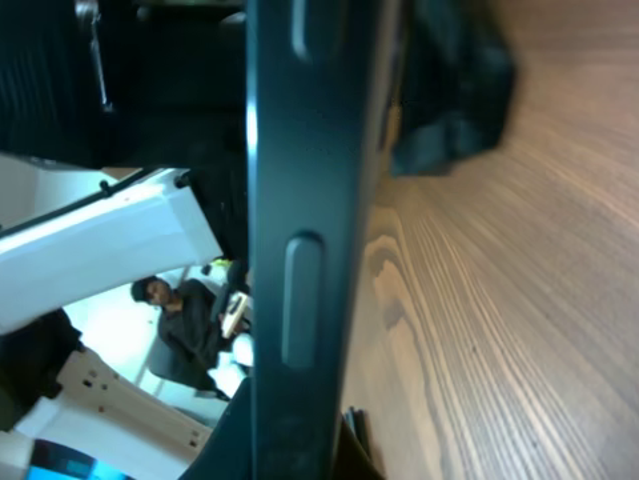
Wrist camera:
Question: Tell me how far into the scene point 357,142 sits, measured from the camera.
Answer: Around 0.043 m.

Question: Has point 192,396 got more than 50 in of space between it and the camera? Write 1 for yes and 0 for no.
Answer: 1

